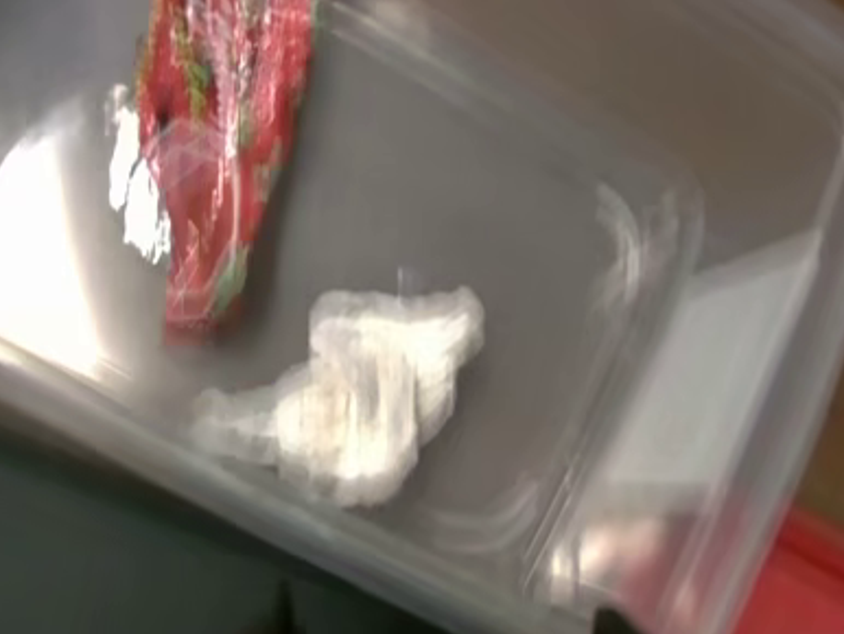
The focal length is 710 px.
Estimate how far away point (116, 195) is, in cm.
24.6
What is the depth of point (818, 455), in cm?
29.2
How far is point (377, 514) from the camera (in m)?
0.243
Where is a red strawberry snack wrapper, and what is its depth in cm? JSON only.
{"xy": [224, 60], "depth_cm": 25.2}
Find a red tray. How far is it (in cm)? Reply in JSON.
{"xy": [842, 615], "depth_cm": 27.8}
